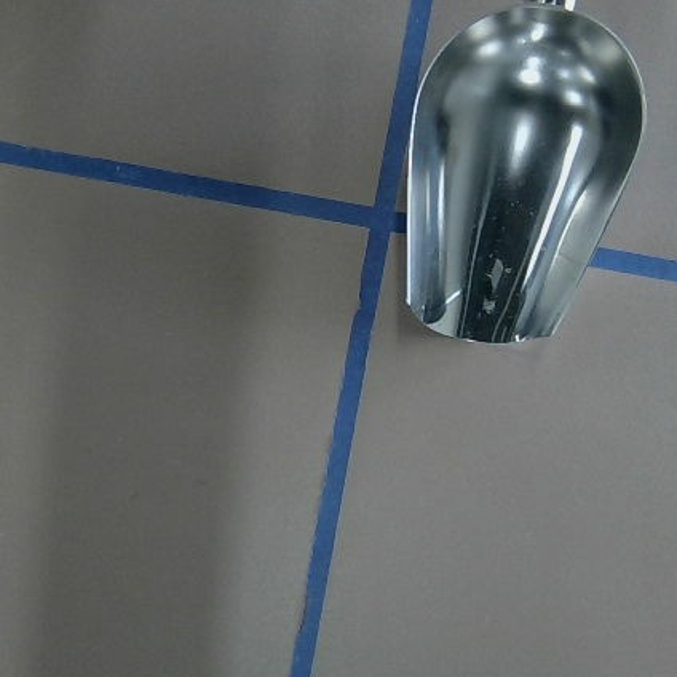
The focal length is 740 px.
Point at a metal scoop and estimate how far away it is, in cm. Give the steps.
Pixel: (529, 110)
Endpoints: (418, 94), (630, 164)
Apparent span = √((630 − 418)² + (164 − 94)²) = 223 px
Real span ≈ 9.5 cm
Distance = focal length × real span / apparent span = 740 × 9.5 / 223 = 31.5 cm
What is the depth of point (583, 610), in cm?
35.8
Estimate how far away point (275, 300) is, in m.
0.350
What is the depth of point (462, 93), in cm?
31.8
